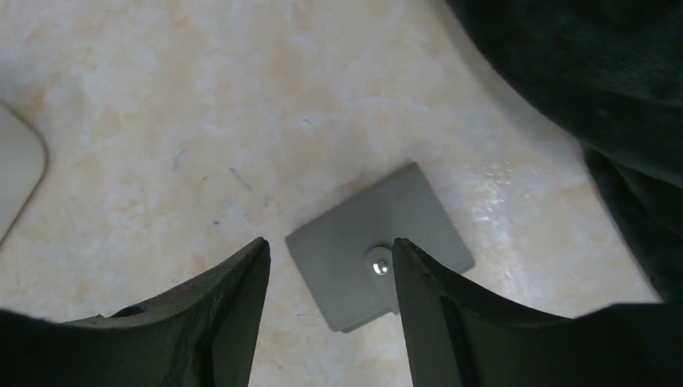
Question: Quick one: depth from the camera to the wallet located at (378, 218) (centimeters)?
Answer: That's 22.7 centimeters.

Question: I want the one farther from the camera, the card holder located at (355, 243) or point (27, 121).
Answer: Point (27, 121), I'd say.

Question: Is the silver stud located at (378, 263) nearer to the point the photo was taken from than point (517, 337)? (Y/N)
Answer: N

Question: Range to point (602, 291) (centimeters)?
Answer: 22.0 centimeters, roughly.

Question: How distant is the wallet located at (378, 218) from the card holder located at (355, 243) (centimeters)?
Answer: It comes to 2.3 centimeters.

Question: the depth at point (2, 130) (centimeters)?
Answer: I'd say 30.1 centimeters.

